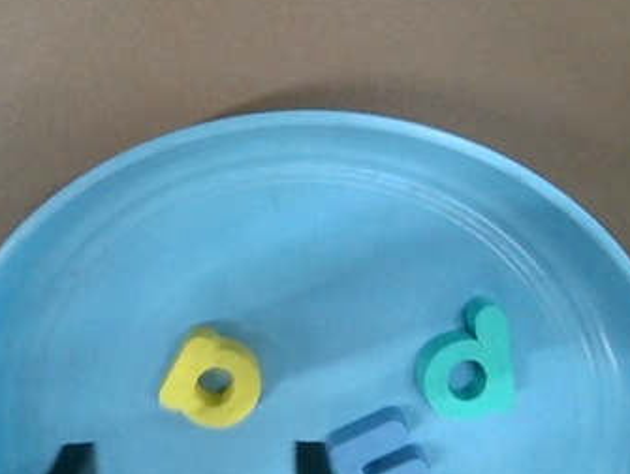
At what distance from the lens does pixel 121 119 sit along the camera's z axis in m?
0.18

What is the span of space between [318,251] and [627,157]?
83 mm

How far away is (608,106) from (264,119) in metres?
0.09

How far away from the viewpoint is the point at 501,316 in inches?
7.78

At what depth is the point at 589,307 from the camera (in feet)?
0.64

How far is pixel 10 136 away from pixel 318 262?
88 mm

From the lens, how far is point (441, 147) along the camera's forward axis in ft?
0.55

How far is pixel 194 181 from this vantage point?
0.596 feet

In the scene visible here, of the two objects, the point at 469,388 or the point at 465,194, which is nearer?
the point at 465,194

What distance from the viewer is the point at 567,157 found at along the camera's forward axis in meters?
0.19

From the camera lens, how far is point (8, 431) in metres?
0.20

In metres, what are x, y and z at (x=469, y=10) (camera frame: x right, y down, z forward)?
(0.038, -0.056, 0.181)

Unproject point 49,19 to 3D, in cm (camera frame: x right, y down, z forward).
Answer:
(-6.6, -5.4, 17.5)

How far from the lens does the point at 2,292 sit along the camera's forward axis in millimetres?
175

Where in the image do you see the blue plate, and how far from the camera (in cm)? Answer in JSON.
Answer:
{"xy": [102, 294], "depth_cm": 19.2}

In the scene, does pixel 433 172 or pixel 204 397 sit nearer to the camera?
pixel 433 172

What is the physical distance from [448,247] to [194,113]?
0.07 metres
